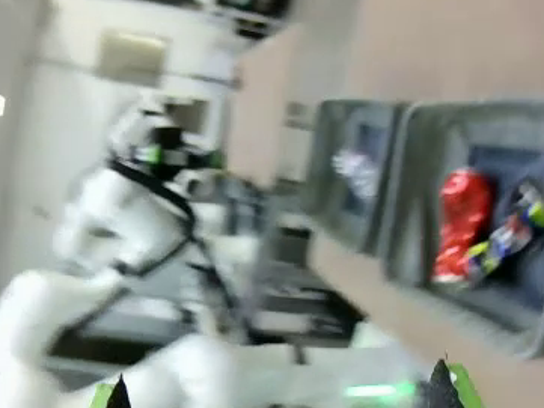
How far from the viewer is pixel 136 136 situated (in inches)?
33.16

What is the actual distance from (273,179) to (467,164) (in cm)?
134.1

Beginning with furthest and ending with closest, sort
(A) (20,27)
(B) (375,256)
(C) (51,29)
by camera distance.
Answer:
(C) (51,29)
(A) (20,27)
(B) (375,256)

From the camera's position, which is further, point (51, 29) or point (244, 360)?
point (51, 29)

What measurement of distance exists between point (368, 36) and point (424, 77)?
0.859ft

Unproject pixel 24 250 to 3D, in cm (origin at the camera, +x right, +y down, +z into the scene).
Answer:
(-278.3, 50.1, 579.1)

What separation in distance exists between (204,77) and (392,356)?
18.847 feet

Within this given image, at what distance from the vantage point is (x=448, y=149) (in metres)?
0.659

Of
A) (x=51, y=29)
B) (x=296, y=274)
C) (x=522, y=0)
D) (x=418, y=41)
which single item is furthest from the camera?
(x=51, y=29)

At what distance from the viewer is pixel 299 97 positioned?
191.6 cm

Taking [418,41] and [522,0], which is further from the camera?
[418,41]

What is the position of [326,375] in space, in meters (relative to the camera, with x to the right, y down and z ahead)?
(0.098, 0.303, 0.944)

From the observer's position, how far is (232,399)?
0.869 metres

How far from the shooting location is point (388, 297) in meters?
0.798

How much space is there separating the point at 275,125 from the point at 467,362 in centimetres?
149.5

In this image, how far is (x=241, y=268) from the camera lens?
78.78 inches

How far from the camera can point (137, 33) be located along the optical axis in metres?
6.113

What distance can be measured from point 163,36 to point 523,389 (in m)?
6.288

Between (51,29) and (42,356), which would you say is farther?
(51,29)

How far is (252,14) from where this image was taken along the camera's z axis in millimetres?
5402

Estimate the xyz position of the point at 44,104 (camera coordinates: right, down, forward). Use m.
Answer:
(-2.553, -1.153, 5.821)

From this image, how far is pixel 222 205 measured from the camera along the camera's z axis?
102.09 inches

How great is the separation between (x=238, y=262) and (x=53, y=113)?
466.0cm
